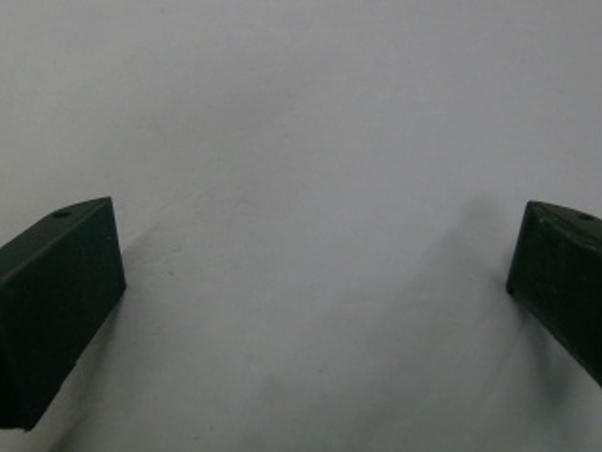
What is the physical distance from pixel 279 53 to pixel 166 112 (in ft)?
0.131

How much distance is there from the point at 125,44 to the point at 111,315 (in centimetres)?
8.6

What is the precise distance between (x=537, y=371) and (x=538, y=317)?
20mm

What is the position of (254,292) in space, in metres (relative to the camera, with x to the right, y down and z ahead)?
(-0.011, 0.016, 0.096)

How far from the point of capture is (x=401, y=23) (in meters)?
0.136

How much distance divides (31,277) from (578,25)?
0.173m

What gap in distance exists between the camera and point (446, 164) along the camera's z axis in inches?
4.49

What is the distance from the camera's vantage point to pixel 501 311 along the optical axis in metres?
0.097

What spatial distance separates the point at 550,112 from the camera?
124mm

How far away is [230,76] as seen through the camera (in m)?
0.123

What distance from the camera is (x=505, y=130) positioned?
4.73 inches

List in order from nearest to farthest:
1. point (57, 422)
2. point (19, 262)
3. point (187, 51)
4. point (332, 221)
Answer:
point (19, 262), point (57, 422), point (332, 221), point (187, 51)

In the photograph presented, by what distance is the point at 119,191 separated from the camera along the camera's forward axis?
0.346 ft

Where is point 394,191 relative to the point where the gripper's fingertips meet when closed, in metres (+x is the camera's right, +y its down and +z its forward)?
(0.023, -0.005, 0.002)

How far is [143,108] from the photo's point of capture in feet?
0.383

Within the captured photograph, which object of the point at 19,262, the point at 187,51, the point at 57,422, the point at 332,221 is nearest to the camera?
the point at 19,262

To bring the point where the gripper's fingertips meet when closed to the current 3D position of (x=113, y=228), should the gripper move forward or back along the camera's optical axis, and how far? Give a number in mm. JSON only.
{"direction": "back", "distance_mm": 25}

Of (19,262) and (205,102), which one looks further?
(205,102)

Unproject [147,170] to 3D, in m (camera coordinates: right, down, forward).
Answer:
(-0.041, -0.015, 0.108)

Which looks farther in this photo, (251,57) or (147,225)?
(251,57)

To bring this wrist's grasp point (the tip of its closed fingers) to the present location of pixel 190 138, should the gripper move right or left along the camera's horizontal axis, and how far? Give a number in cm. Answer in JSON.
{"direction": "left", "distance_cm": 3.3}

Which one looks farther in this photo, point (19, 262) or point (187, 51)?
point (187, 51)

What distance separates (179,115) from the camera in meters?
0.116

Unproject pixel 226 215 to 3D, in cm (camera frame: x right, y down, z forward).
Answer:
(-1.9, -0.3, 10.4)

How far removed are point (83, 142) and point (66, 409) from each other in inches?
2.69

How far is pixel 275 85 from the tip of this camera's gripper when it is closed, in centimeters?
4.1

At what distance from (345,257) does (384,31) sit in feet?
0.264
